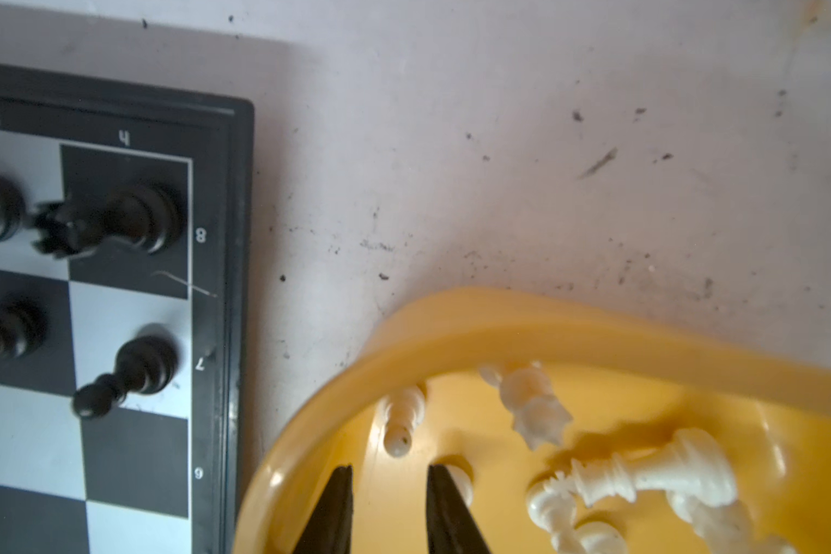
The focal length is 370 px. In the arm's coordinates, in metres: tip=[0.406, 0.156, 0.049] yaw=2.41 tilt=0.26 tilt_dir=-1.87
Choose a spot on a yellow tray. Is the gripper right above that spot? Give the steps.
Yellow tray: at (818, 434)
Where the gripper would land: (393, 419)
Offset right in the image ≈ 0.119 m
Offset up in the image ≈ 0.008 m (as if seen from straight overhead; perspective puts the point's pixel below the landing spot)
Image right, in the arm's axes = (cos(yaw), sin(yaw)) = (cos(2.41), sin(2.41)) = (-0.744, 0.668)
Image up, in the arm's axes = (-sin(yaw), cos(yaw)) = (-0.668, -0.744)
Move = offset right × image right + offset up × image up = 0.119 × (-0.744, 0.668) + 0.008 × (-0.668, -0.744) = (-0.094, 0.074) m
New position = tip + move = (0.406, 0.156) + (-0.094, 0.074) = (0.312, 0.230) m
Length of the move = √((-0.094)² + 0.074²) = 0.120 m
Lined up (within 0.02 m)? 0.120 ≥ 0.02, so no
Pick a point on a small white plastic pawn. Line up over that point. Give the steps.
Small white plastic pawn: at (687, 468)
Where the gripper would land: (393, 419)
Offset right in the image ≈ 0.087 m
Offset up in the image ≈ -0.004 m
Image right, in the arm's axes = (cos(yaw), sin(yaw)) = (cos(2.41), sin(2.41)) = (-0.744, 0.668)
Image up, in the arm's axes = (-sin(yaw), cos(yaw)) = (-0.668, -0.744)
Move = offset right × image right + offset up × image up = 0.087 × (-0.744, 0.668) + (-0.004) × (-0.668, -0.744) = (-0.062, 0.061) m
New position = tip + move = (0.406, 0.156) + (-0.062, 0.061) = (0.344, 0.217) m
Length of the move = √((-0.062)² + 0.061²) = 0.087 m
Already lined up (within 0.02 m)? 0.087 ≥ 0.02, so no
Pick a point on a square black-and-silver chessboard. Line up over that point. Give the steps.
Square black-and-silver chessboard: at (19, 493)
Where the gripper would land: (393, 419)
Offset right in the image ≈ -0.125 m
Offset up in the image ≈ -0.022 m
Image right, in the arm's axes = (cos(yaw), sin(yaw)) = (cos(2.41), sin(2.41)) = (-0.744, 0.668)
Image up, in the arm's axes = (-sin(yaw), cos(yaw)) = (-0.668, -0.744)
Move = offset right × image right + offset up × image up = -0.125 × (-0.744, 0.668) + (-0.022) × (-0.668, -0.744) = (0.108, -0.067) m
New position = tip + move = (0.406, 0.156) + (0.108, -0.067) = (0.514, 0.089) m
Length of the move = √(0.108² + (-0.067)²) = 0.127 m
Already lined up (within 0.02 m)? 0.127 ≥ 0.02, so no
